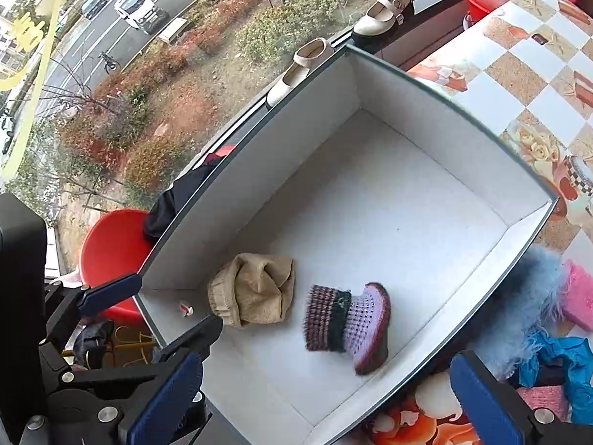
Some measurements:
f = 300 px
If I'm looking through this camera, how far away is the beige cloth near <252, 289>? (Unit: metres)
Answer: 0.267 metres
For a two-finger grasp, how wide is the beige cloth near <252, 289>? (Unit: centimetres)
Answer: 8.1 centimetres
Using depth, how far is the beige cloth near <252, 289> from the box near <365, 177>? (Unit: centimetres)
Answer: 15.2 centimetres
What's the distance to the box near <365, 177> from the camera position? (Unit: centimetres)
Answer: 28.3 centimetres
